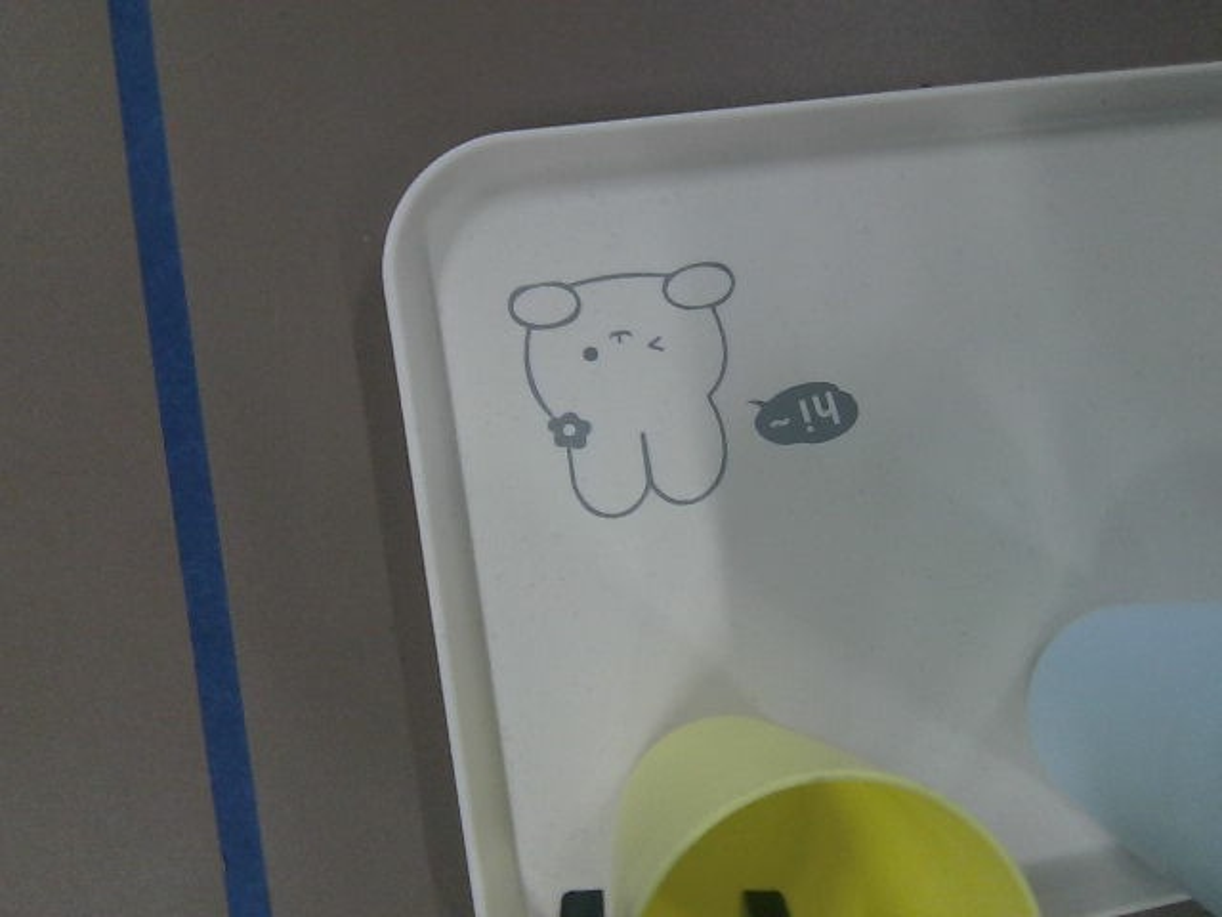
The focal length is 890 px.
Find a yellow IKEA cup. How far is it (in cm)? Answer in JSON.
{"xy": [736, 807], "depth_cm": 17.0}
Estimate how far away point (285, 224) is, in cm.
22.7
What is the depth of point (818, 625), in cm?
23.6
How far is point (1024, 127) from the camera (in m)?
0.25
